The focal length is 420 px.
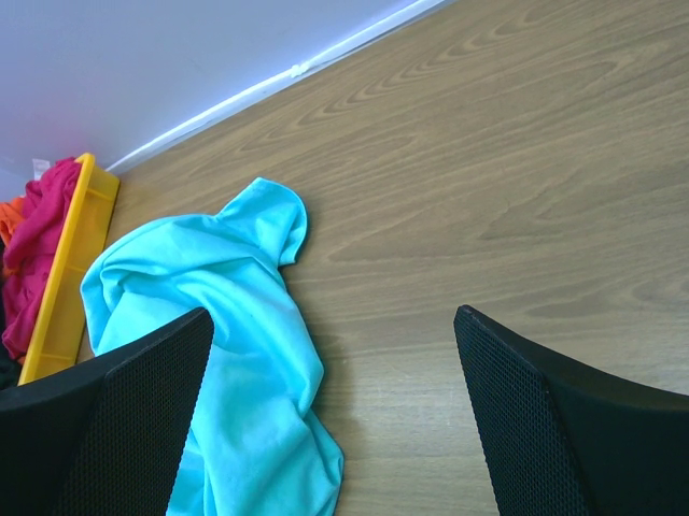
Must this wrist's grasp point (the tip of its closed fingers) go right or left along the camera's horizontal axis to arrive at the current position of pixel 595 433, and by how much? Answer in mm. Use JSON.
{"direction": "right", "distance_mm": 44}

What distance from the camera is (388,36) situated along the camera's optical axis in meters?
0.429

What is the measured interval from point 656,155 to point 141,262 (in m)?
0.389

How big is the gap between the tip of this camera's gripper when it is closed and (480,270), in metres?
0.173

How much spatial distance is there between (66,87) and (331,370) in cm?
54.7

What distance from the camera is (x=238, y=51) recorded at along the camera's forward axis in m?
0.498

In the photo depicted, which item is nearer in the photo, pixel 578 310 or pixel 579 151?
pixel 578 310

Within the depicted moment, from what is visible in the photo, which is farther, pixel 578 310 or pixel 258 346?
pixel 258 346

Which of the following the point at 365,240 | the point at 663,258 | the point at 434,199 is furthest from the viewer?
the point at 365,240

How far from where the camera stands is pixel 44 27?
48.2cm

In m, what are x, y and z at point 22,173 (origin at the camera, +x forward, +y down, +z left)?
(0.790, -0.164, 0.616)

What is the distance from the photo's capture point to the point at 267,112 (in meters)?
0.506

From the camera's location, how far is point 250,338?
33.7 centimetres

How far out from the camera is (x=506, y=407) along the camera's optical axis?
102 millimetres

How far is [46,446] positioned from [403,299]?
0.872 feet

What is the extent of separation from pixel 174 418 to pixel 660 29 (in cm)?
35.8

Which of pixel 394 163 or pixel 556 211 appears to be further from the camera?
pixel 394 163

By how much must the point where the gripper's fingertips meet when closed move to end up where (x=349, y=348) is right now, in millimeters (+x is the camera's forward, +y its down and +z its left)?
(182, 50, -8)

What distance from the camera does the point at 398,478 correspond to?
0.276 m

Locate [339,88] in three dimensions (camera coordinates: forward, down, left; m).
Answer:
(0.444, -0.181, 0.008)

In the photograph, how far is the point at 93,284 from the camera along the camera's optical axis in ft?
1.235

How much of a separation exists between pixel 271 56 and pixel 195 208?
206 mm

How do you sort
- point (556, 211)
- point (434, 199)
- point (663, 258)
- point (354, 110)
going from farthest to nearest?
point (354, 110) > point (434, 199) > point (556, 211) > point (663, 258)

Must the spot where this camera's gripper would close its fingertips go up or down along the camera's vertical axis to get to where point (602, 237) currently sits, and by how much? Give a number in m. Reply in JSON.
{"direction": "up", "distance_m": 0.034}

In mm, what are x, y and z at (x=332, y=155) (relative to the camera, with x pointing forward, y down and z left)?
(416, -103, 15)

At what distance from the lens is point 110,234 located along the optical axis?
2.107ft

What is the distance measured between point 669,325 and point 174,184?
0.560 meters
